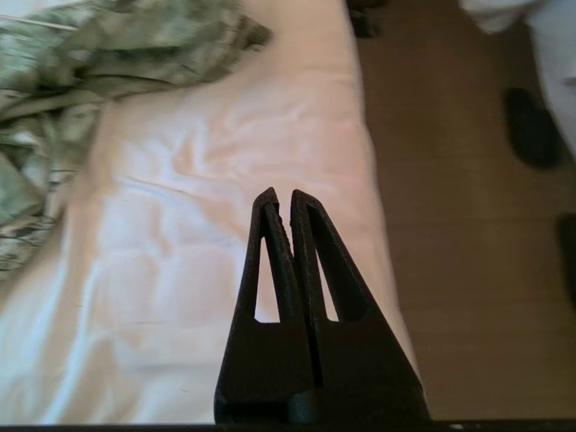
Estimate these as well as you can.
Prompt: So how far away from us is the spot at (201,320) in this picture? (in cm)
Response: 27.9 cm

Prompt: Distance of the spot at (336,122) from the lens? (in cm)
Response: 39.4 cm

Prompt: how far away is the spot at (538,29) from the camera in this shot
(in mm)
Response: 746 mm

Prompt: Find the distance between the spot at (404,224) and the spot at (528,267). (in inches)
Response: 11.2 in

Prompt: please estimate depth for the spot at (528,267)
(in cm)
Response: 91.1 cm

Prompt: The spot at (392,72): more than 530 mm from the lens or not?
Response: Yes

